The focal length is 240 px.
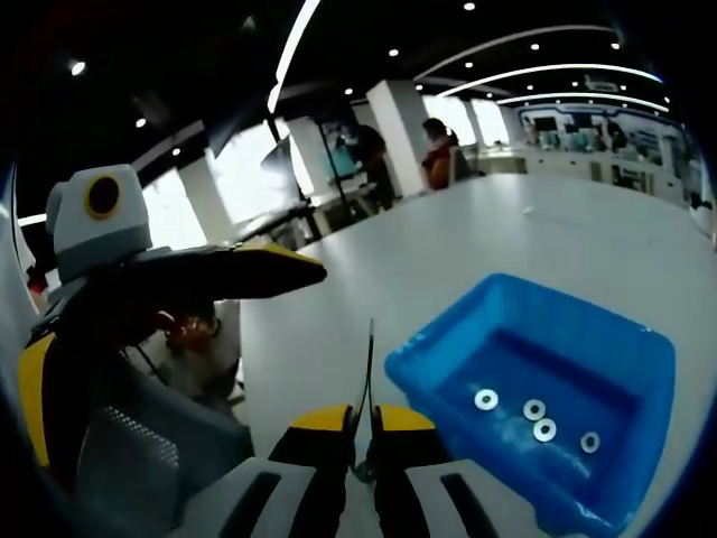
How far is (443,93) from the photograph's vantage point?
358.7 centimetres

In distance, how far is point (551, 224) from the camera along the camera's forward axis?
319 millimetres

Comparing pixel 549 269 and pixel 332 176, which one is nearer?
pixel 549 269

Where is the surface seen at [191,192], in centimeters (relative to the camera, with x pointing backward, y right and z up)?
(-304.8, -290.3, 164.0)

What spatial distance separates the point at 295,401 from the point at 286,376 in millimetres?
40

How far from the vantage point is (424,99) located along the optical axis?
355.0 centimetres

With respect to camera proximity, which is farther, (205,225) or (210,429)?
(205,225)

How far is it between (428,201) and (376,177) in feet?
5.483

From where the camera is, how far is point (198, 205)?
10.464ft

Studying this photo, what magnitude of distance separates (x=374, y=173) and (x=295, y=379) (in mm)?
2276

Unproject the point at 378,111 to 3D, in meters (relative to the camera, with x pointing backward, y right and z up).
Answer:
(-3.199, 0.288, 2.988)

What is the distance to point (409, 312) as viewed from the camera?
256 millimetres

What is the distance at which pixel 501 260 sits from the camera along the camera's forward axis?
28.1 cm

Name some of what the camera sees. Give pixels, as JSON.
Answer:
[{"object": "tweezers", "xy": [368, 358]}, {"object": "container", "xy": [627, 358]}]

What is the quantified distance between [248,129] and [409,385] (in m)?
4.466

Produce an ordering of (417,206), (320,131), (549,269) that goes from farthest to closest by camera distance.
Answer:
(320,131) → (417,206) → (549,269)

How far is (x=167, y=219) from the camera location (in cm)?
299.6

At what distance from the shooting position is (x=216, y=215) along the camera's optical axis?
11.076 ft
